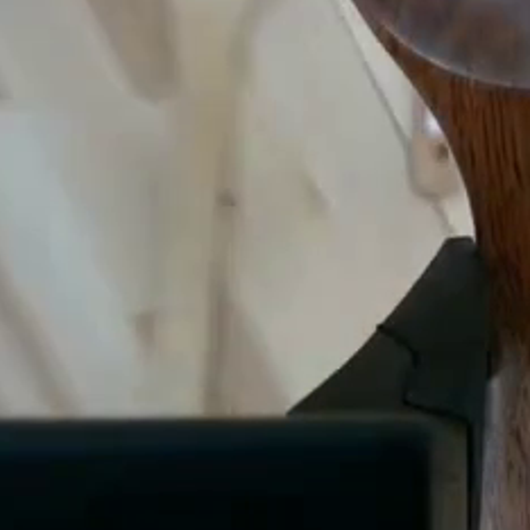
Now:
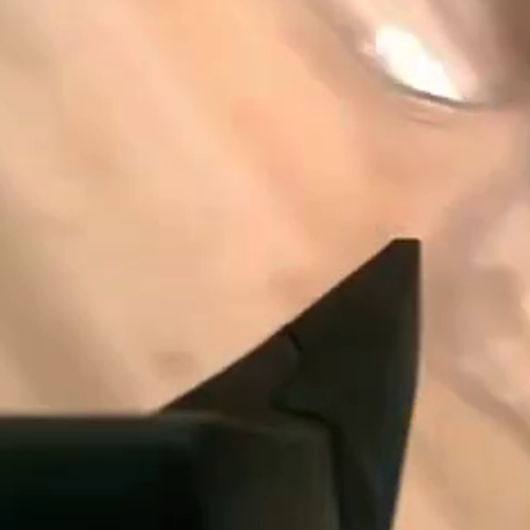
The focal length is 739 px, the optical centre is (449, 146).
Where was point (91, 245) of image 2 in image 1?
out of view
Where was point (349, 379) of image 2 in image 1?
on the gripper
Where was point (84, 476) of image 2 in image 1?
on the gripper
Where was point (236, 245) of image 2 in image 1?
out of view
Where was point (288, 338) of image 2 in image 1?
on the gripper
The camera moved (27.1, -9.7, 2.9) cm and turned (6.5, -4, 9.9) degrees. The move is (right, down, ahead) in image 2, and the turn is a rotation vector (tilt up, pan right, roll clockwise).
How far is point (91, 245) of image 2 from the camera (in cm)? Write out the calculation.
In image 1: out of view, so can't triangulate
Estimated depth: about 30.7 cm
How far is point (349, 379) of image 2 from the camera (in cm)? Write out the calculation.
In image 1: it moves with the camera, so can't triangulate
Estimated depth: about 6.5 cm
